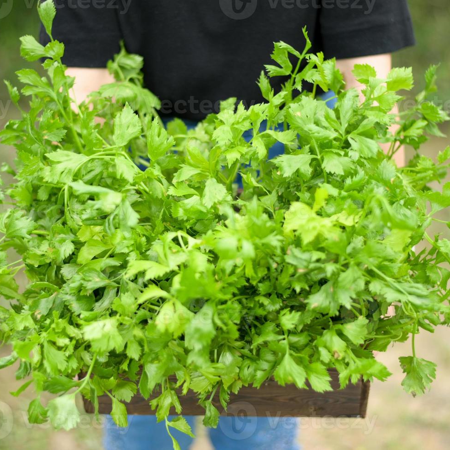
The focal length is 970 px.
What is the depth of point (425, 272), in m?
1.108
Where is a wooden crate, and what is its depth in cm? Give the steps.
Position in the image: (268, 401)
Edges: (86, 408), (367, 399)
Apparent size = √((367 - 86)² + (408 - 399)²) = 281 px
Physical size ≈ 35.0 cm
Depth = focal length × physical size / apparent size = 970 × 35.0 / 281 = 120.8 cm
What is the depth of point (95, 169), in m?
1.123
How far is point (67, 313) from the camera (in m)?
1.105
